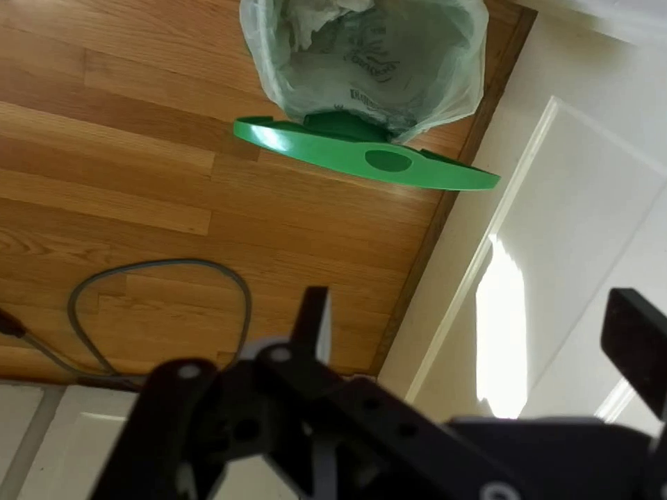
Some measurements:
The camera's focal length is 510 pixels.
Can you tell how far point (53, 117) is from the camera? 32.7 inches
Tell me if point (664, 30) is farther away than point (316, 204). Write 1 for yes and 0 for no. 0
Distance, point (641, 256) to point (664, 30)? 9.4 inches
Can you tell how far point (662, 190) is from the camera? 20.1 inches
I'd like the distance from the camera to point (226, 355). 45.4 inches
